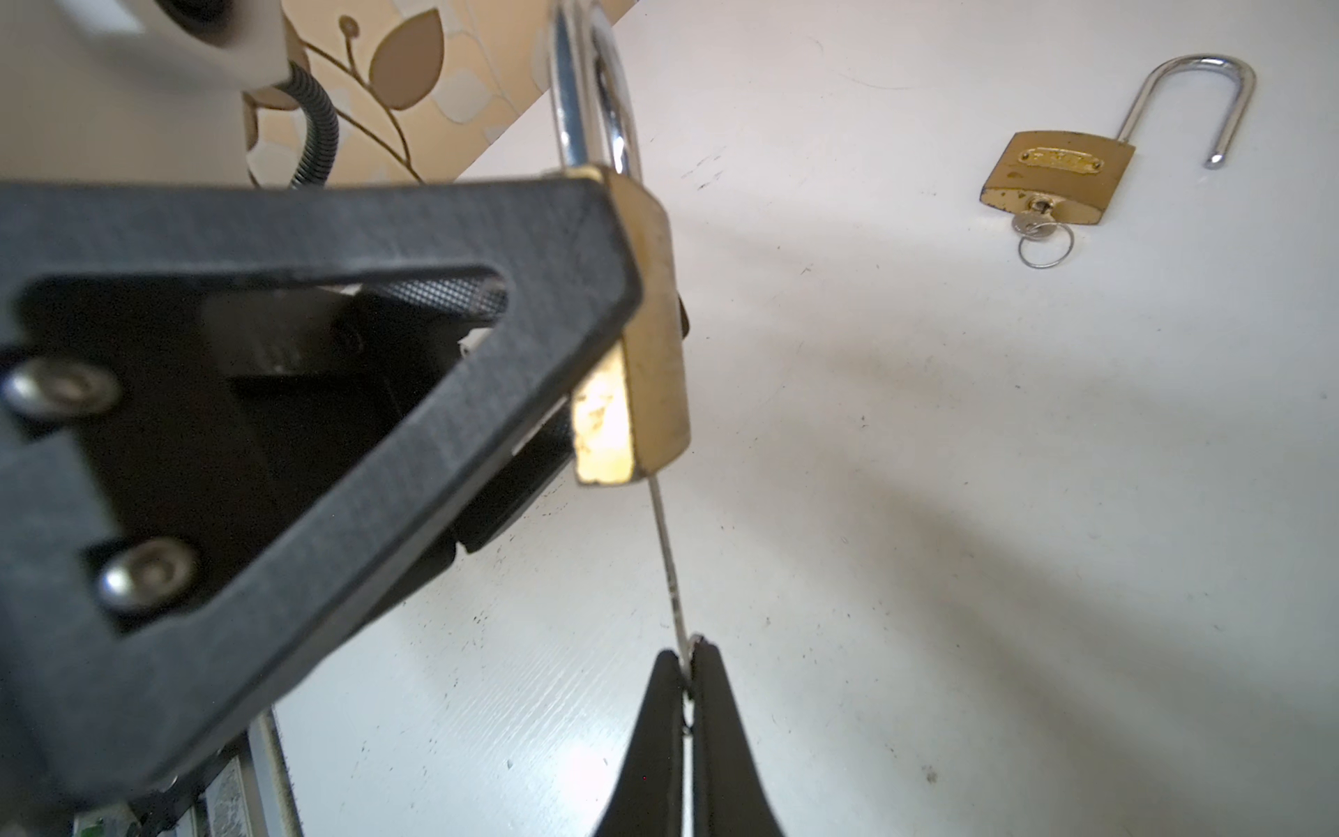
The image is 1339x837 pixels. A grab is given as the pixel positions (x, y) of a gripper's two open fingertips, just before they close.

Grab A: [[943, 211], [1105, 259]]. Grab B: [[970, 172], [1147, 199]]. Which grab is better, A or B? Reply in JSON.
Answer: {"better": "B", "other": "slips"}

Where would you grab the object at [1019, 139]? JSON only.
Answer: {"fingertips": [[971, 179], [1137, 204]]}

